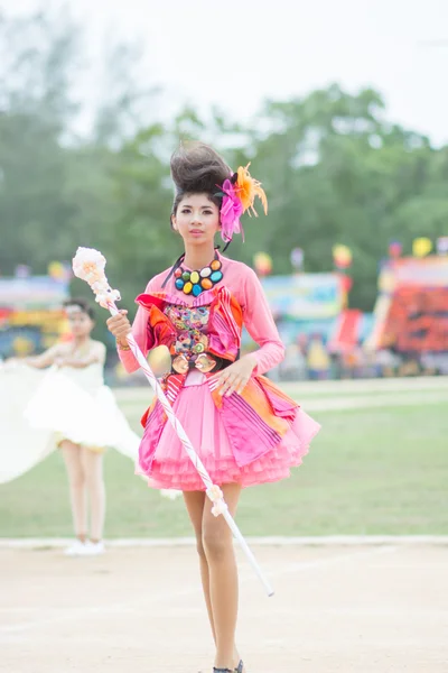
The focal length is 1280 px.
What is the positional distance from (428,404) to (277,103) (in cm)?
4848

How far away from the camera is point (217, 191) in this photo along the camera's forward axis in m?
5.09

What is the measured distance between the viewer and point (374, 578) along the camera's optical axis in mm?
7574

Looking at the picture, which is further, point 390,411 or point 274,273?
point 274,273

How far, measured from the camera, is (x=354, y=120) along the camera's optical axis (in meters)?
79.7

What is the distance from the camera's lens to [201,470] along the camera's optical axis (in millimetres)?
4684

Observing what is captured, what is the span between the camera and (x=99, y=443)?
955 cm

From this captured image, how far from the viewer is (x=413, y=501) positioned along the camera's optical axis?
12.2 m

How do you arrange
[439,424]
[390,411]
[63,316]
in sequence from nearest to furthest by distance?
[439,424] → [390,411] → [63,316]

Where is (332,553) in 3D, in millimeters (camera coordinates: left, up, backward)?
(-734, -1472, -8672)

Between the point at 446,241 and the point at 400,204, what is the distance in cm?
1650

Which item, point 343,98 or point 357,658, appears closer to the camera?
point 357,658

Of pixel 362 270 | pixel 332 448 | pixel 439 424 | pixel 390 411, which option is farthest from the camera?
pixel 362 270

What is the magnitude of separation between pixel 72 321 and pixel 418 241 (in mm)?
48083

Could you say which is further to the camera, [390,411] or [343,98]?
[343,98]

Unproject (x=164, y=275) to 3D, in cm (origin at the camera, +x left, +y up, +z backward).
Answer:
(24, 25, -519)

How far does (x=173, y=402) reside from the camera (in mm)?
4977

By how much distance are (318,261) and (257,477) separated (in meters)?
66.3

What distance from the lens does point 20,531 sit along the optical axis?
36.2 ft

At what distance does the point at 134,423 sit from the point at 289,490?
1040 centimetres

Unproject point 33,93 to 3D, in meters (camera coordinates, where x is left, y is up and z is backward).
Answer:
(10.20, 12.95, -68.19)

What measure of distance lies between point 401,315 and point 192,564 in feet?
150

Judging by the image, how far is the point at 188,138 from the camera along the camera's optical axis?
5430 mm
